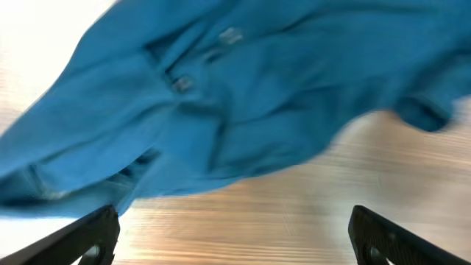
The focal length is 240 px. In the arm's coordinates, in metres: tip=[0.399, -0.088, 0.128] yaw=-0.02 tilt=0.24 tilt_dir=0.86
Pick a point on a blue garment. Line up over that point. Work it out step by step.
Blue garment: at (208, 90)
Spot straight below the gripper: (213, 131)
Offset right in the picture: about -0.004 m
Offset up in the picture: about 0.037 m
Picture right, in the arm's axes = (cos(yaw), sin(yaw)) = (cos(-0.02), sin(-0.02)) = (1.000, -0.020)
Picture up, in the arm's axes = (-sin(yaw), cos(yaw)) = (0.020, 1.000)
Move = offset right * picture right + offset up * picture up = -0.004 * (1.000, -0.020) + 0.037 * (0.020, 1.000) = (-0.003, 0.037) m
New position = tip + move = (0.399, -0.088) + (-0.003, 0.037) = (0.396, -0.051) m
Length of the move = sqrt((-0.003)^2 + 0.037^2) = 0.037 m
Lined up before the move (within 0.02 m)? 0.037 >= 0.02, so no
